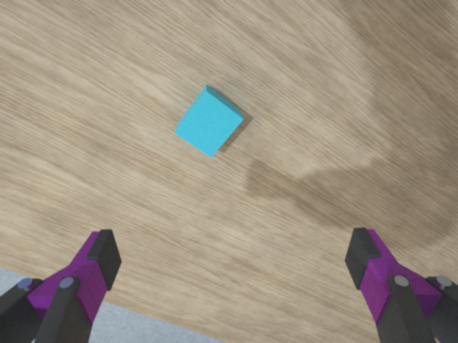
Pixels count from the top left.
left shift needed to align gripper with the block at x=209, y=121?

yes

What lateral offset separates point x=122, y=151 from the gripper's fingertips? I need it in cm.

11.2cm to the left or so.

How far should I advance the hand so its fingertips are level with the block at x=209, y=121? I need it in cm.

It's 15.1cm.

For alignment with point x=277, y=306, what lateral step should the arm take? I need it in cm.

Around 7.0cm to the right.

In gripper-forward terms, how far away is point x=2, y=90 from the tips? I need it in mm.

Roughly 166mm.

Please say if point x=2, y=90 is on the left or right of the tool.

Left.

